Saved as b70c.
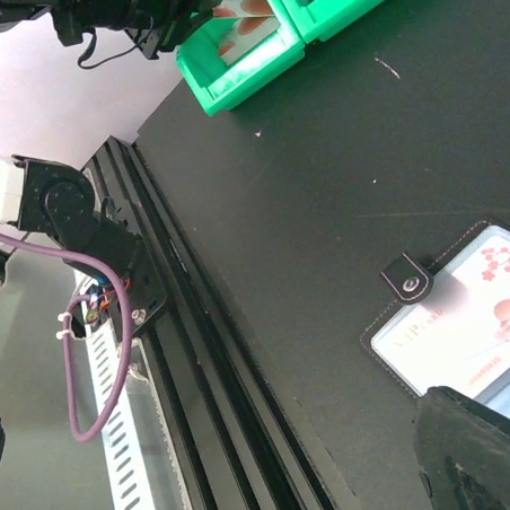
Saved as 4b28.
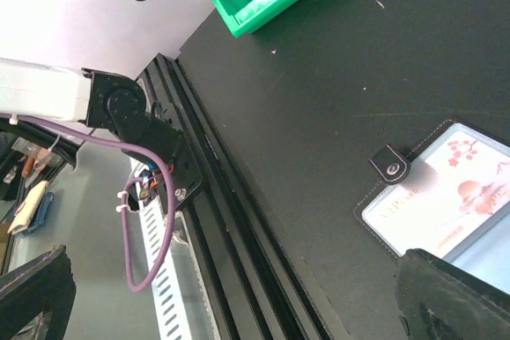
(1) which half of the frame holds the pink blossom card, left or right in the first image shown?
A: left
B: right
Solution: B
